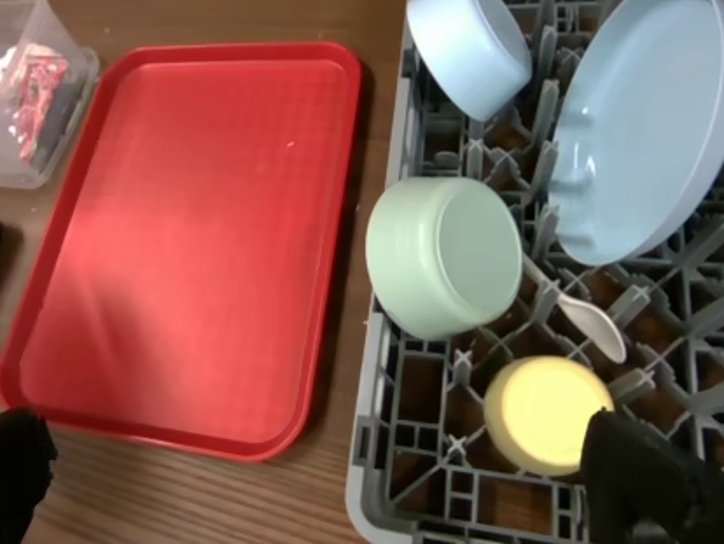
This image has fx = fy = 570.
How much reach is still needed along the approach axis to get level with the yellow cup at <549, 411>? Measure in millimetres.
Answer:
Roughly 164 mm.
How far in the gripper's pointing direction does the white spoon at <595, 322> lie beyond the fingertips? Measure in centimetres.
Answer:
Roughly 27 cm.
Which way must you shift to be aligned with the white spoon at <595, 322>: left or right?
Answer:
Right.
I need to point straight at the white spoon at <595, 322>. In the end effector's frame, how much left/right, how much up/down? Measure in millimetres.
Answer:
199 mm right and 155 mm down.
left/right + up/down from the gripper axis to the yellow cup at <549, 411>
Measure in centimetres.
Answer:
13 cm right and 14 cm down.
